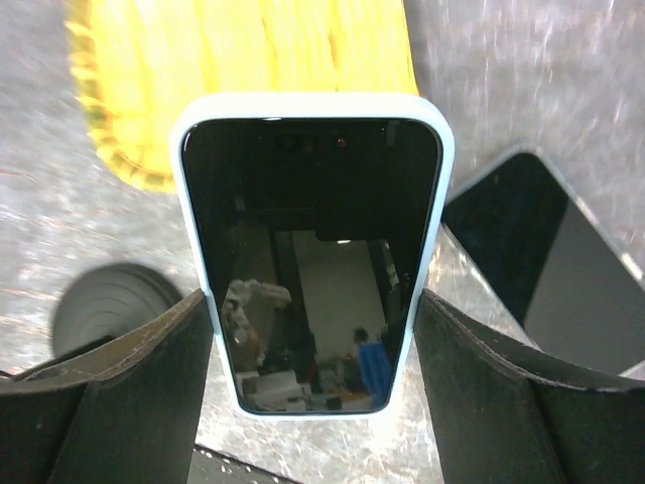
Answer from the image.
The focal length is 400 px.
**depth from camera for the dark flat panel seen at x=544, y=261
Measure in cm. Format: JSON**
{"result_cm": 23.6}

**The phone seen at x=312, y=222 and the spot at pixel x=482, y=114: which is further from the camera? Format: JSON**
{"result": "spot at pixel x=482, y=114"}

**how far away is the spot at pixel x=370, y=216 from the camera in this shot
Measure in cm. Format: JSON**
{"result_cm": 11.6}

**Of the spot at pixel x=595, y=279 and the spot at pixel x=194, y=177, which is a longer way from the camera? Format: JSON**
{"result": "spot at pixel x=595, y=279"}

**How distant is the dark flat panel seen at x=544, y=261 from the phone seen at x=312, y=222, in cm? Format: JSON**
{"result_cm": 18.3}

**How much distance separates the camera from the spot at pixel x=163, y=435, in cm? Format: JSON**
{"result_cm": 9.5}

